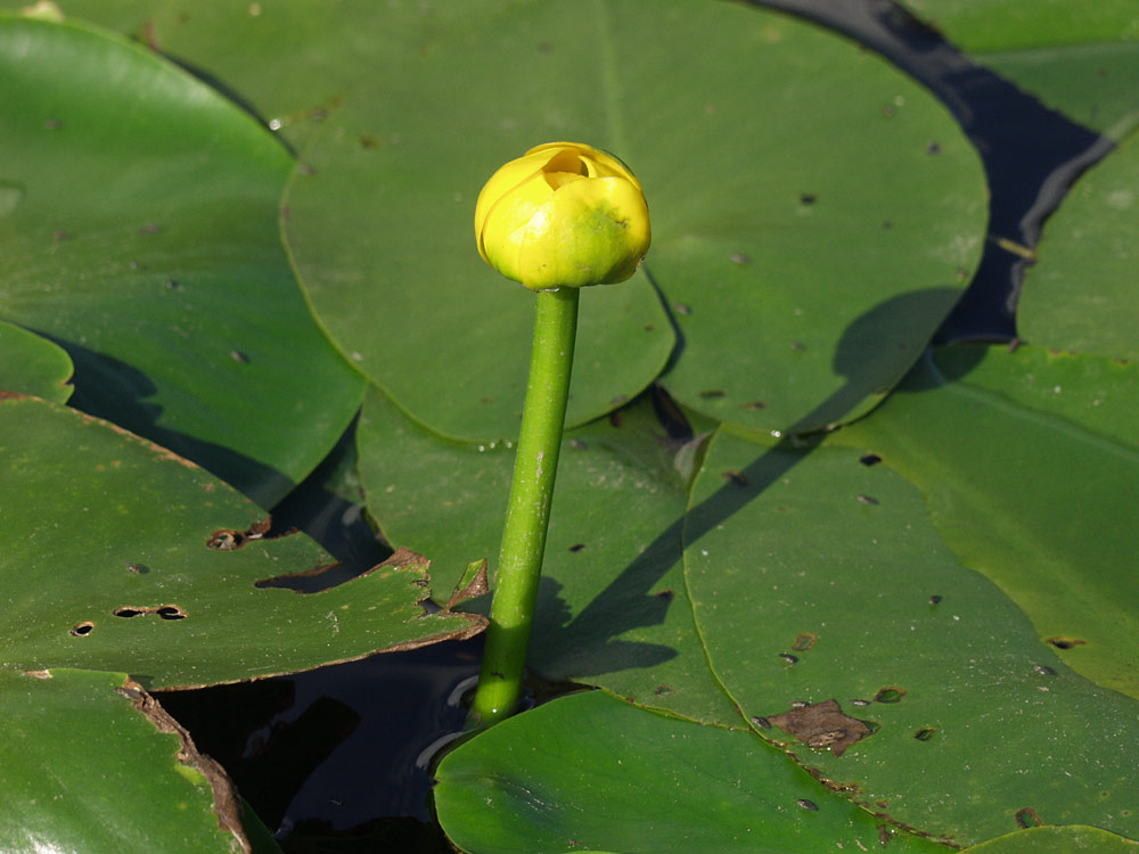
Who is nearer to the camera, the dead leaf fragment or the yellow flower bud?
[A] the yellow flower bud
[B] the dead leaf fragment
[A] the yellow flower bud
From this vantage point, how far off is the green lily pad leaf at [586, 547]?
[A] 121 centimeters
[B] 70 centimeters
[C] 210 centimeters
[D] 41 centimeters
[D] 41 centimeters
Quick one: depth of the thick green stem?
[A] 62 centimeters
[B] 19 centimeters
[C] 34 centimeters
[C] 34 centimeters
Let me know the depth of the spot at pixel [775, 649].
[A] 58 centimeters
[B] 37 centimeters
[B] 37 centimeters
